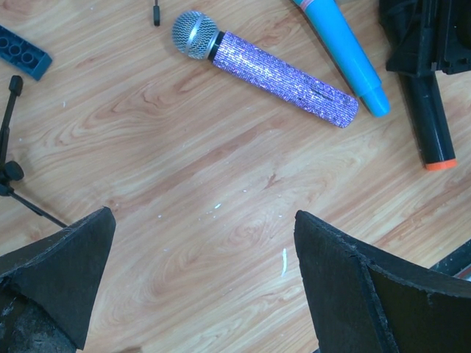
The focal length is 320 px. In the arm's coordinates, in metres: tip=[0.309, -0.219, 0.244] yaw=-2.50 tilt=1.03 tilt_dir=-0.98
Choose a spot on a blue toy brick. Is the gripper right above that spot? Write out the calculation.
Blue toy brick: at (3, 43)
Where the gripper would land: (186, 221)
Offset right in the picture ≈ -0.215 m
Offset up in the picture ≈ 0.200 m
Picture right, in the arm's axes = (cos(yaw), sin(yaw)) = (cos(-2.50), sin(-2.50)) = (-0.801, -0.598)
Picture up, in the arm's axes = (-sin(yaw), cos(yaw)) = (0.598, -0.801)
Move = offset right × picture right + offset up × picture up = -0.215 × (-0.801, -0.598) + 0.200 × (0.598, -0.801) = (0.292, -0.032) m
New position = tip + move = (0.309, -0.219) + (0.292, -0.032) = (0.601, -0.251) m
Length of the move = √(0.292² + (-0.032)²) = 0.294 m
Lined up (within 0.02 m)? 0.294 ≥ 0.02, so no
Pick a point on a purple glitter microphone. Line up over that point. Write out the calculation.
Purple glitter microphone: at (204, 43)
Where the gripper would land: (186, 221)
Offset right in the picture ≈ 0.015 m
Offset up in the picture ≈ 0.199 m
Picture right, in the arm's axes = (cos(yaw), sin(yaw)) = (cos(-2.50), sin(-2.50)) = (-0.801, -0.598)
Picture up, in the arm's axes = (-sin(yaw), cos(yaw)) = (0.598, -0.801)
Move = offset right × picture right + offset up × picture up = 0.015 × (-0.801, -0.598) + 0.199 × (0.598, -0.801) = (0.107, -0.168) m
New position = tip + move = (0.309, -0.219) + (0.107, -0.168) = (0.416, -0.387) m
Length of the move = √(0.107² + (-0.168)²) = 0.199 m
Lined up to begin with (within 0.02 m)? 0.199 ≥ 0.02, so no
